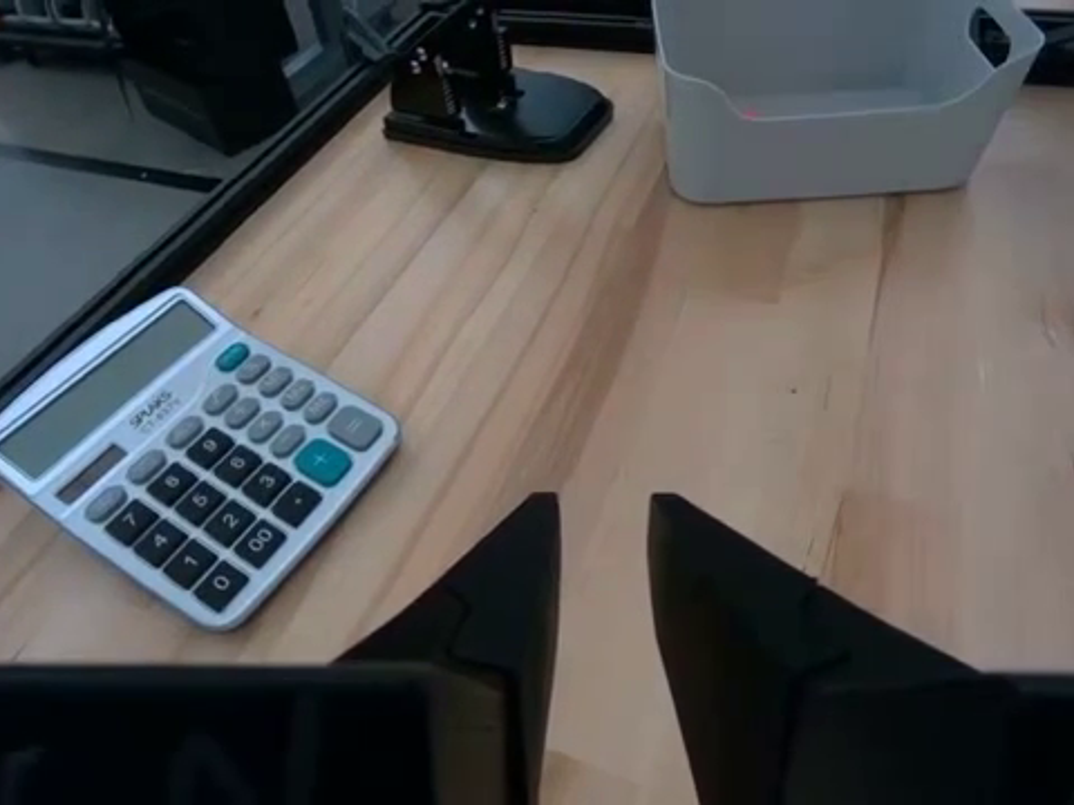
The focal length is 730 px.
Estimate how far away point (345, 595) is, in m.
0.293
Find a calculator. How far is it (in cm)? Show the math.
Pixel: (191, 448)
Opposite edges: (98, 553), (265, 345)
Apparent span = sqrt((265 - 98)^2 + (553 - 345)^2) = 267 px
True span ≈ 11.8 cm
Distance from the camera = focal length * true span / apparent span = 730 * 11.8 / 267 = 32.3 cm
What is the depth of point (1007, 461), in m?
0.305
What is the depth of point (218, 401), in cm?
33.5
